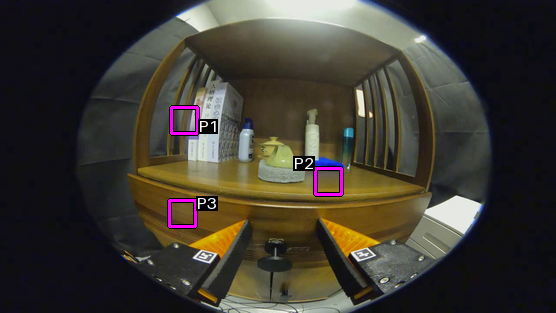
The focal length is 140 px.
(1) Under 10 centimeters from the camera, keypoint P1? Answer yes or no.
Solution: No
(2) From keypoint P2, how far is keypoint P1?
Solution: Around 38.1 centimeters
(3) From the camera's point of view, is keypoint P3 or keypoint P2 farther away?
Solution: Keypoint P2
